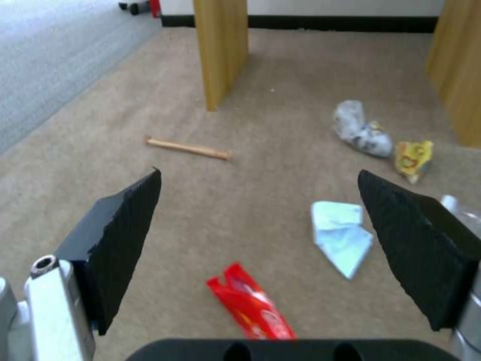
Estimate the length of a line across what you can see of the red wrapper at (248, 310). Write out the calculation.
Actual span ≈ 5.9 cm
Edge pixels: (236, 321), (267, 296)
Span in pixels = √((267 − 236)² + (321 − 296)²) = 40 px
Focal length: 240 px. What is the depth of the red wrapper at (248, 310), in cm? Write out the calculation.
Distance = focal length × actual span ÷ span in pixels = 240 × 5.9 ÷ 40 = 35.4 cm
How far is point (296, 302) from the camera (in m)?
0.39
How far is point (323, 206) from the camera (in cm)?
44.7
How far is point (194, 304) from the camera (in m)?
0.40
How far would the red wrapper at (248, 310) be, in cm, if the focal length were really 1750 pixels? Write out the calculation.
Distance = focal length × actual span ÷ span in pixels = 1750 × 5.9 ÷ 40 = 258.1 cm
